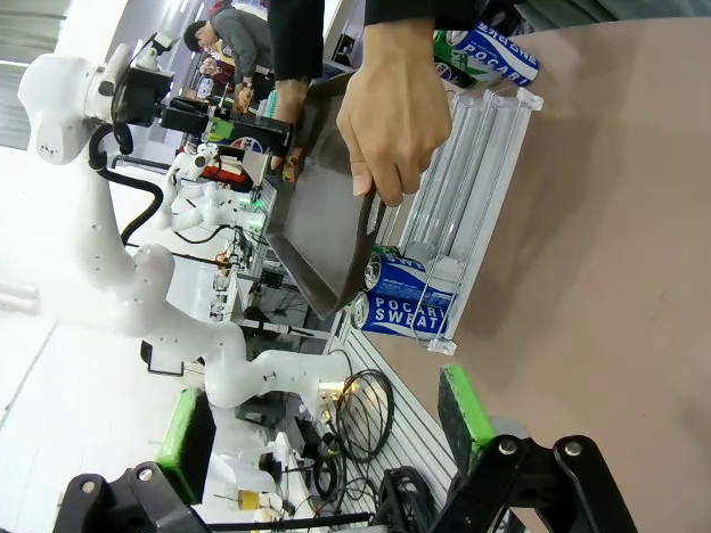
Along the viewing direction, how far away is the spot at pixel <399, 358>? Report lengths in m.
The camera is 0.686 m from the spot at pixel <399, 358>.
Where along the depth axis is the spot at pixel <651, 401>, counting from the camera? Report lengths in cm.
It's roughly 29.5 cm from the lens.
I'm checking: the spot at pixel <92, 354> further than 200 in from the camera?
no
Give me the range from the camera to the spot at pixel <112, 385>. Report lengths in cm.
306.0 cm, roughly.
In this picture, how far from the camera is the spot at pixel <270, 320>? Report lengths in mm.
That's 3150 mm.
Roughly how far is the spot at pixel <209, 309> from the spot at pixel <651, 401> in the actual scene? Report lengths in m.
Estimated: 2.926 m.
